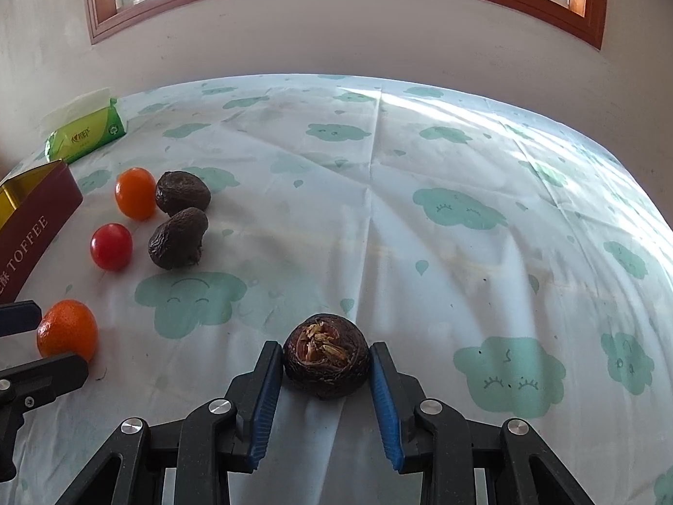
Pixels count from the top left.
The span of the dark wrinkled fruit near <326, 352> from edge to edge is 33 millimeters.
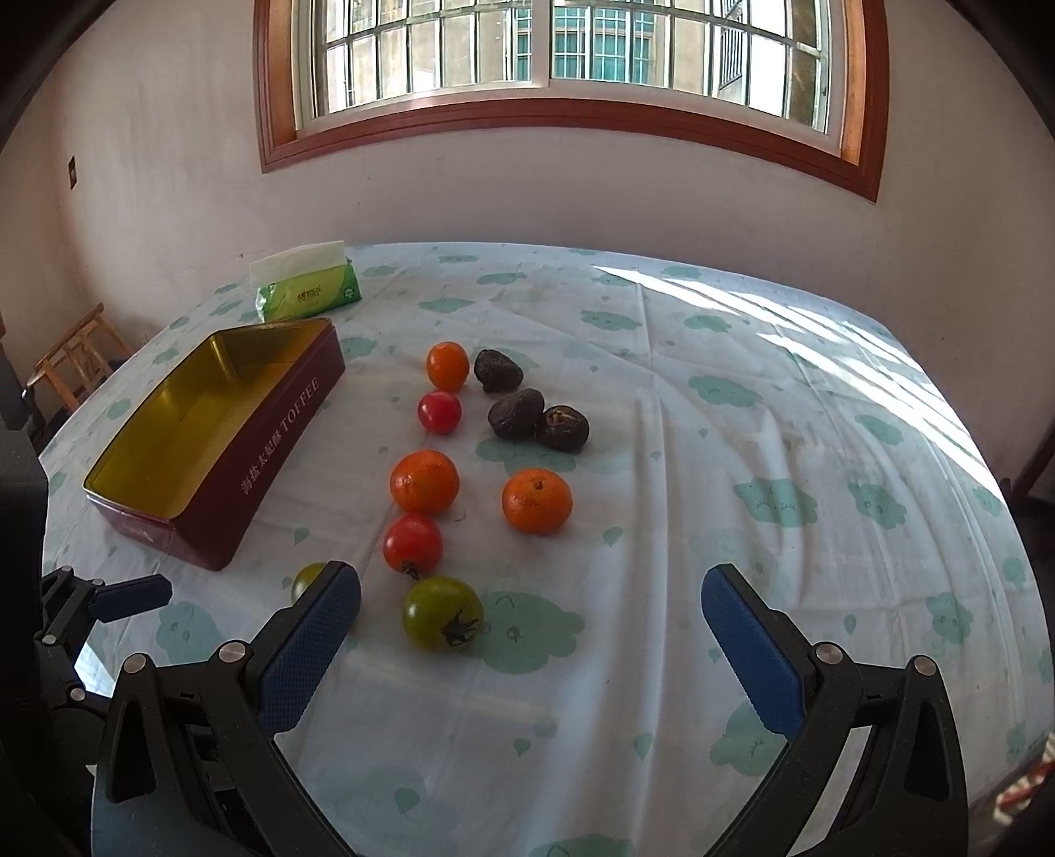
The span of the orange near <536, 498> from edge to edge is 38 millimeters.
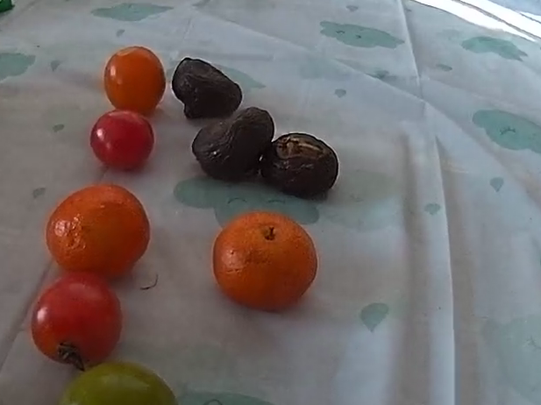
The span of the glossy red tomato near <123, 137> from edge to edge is 31 millimeters.
